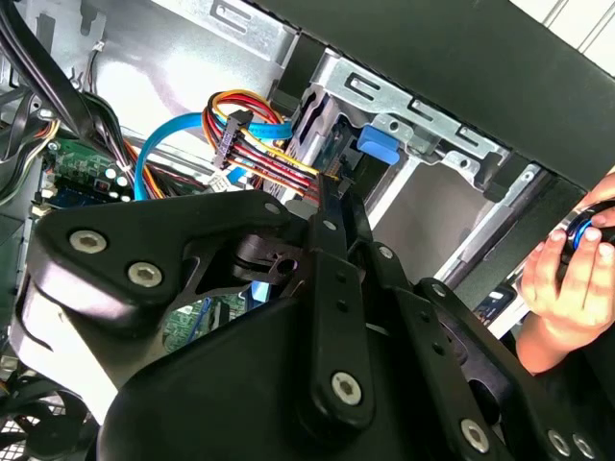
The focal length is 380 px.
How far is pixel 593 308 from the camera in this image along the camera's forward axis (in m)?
0.355

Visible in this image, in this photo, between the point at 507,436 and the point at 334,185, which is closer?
the point at 507,436

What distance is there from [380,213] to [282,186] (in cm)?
4.5

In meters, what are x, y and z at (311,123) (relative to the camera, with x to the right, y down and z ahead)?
(0.003, -0.053, 0.192)

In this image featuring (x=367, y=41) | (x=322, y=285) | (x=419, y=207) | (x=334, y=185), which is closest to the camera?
(x=322, y=285)

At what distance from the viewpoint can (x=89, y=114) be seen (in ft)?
0.596

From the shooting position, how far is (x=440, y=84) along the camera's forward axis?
0.412 feet

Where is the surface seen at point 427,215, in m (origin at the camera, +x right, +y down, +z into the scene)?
(0.076, -0.008, 0.240)

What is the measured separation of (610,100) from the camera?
134mm

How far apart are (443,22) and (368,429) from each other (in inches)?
4.51

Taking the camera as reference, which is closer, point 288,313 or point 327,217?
point 288,313

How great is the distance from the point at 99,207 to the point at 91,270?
1.8cm

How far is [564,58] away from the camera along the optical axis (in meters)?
0.125

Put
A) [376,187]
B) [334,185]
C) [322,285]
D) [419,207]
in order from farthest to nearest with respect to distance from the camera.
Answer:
[419,207], [376,187], [334,185], [322,285]

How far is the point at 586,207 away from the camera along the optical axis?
13.89 inches

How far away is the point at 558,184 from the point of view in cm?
15.0

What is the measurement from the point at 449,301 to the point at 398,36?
0.083m

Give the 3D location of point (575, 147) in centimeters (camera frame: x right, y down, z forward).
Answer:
(10.1, -3.1, 14.2)

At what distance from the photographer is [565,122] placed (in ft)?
0.448

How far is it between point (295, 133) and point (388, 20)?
99 millimetres

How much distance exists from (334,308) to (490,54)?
0.100 m

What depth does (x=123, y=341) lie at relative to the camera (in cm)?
6.9
